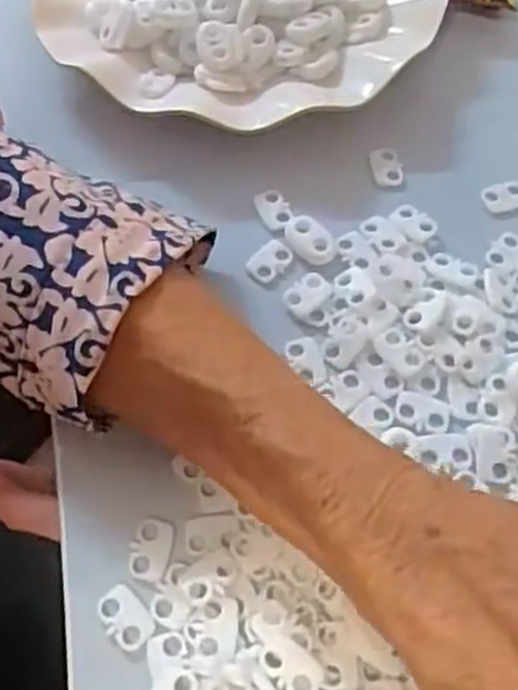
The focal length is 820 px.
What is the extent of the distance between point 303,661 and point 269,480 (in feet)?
0.20

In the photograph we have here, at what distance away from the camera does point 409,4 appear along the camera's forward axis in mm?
359

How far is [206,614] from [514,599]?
0.10 m

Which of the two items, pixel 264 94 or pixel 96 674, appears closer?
pixel 96 674

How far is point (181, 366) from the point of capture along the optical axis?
241 mm

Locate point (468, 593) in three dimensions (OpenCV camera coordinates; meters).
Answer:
(0.046, 0.054, 0.197)

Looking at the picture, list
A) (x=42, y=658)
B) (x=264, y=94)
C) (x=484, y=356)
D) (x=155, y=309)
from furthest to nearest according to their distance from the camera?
(x=42, y=658), (x=264, y=94), (x=484, y=356), (x=155, y=309)

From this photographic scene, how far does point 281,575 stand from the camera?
267mm

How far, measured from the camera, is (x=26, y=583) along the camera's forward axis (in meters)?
0.49

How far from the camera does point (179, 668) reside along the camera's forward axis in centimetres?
25.5

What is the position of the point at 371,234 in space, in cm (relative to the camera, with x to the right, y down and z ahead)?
(4.4, -4.4, 32.2)

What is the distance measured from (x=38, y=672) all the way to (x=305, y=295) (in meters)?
0.31

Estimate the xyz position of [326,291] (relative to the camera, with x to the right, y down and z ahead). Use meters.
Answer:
(0.025, -0.021, 0.311)

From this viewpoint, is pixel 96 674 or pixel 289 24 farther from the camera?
pixel 289 24

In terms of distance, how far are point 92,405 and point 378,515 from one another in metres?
0.09

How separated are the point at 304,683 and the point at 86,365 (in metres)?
0.11

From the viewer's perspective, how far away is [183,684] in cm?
25.3

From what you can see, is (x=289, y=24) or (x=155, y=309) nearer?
(x=155, y=309)

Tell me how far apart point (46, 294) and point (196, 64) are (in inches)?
5.50

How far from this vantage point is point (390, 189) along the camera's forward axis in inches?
13.22

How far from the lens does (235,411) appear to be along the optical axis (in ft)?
0.76

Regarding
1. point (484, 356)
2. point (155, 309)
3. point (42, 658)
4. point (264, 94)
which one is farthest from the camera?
point (42, 658)

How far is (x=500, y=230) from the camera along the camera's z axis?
0.33m
